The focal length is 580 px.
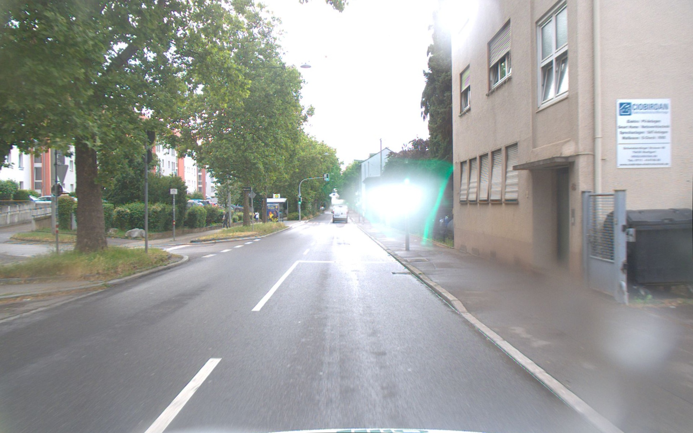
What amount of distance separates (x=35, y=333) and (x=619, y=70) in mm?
10292

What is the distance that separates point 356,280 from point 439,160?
13.5 meters

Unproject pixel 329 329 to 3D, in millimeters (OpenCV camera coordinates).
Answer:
(-297, 1475, 7708)

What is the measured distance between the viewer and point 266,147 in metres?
38.5

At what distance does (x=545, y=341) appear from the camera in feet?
22.8

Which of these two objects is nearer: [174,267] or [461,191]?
[174,267]

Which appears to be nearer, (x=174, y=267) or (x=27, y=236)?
(x=174, y=267)

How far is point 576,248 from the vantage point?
433 inches

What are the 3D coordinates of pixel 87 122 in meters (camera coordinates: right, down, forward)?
(-5.52, -1.79, 12.13)

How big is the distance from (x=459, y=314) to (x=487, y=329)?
4.21 ft

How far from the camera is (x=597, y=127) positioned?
10.7 m

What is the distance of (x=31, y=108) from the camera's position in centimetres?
1114

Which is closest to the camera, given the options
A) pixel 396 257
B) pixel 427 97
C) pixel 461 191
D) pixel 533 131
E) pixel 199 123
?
pixel 533 131

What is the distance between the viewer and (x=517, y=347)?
674cm

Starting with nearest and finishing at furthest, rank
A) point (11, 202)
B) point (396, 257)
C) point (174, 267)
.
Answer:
1. point (174, 267)
2. point (396, 257)
3. point (11, 202)

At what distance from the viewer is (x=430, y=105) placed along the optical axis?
3107cm

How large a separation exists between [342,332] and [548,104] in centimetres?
767

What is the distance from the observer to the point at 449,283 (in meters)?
12.1

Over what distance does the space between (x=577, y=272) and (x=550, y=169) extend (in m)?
2.98

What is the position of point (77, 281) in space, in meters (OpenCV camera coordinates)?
(-5.82, 1.40, 12.35)

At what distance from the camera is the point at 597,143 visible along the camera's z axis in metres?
10.7

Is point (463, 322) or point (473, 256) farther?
point (473, 256)

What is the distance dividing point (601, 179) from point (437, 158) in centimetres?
1536
